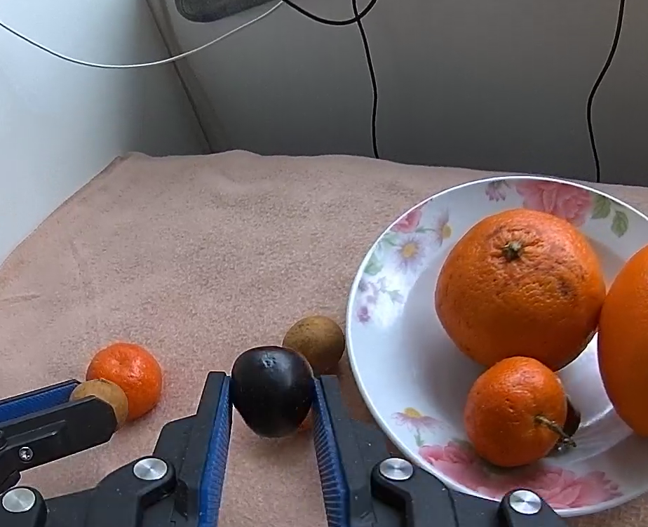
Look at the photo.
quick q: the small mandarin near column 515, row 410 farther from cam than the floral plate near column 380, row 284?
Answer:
No.
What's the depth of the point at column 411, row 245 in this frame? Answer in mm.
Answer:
218 millimetres.
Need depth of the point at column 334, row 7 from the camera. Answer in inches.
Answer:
15 inches.
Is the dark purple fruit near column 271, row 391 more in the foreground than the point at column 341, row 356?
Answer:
Yes.
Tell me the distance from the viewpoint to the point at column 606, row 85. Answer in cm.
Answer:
32 centimetres.
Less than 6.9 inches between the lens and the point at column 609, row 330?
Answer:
Yes.
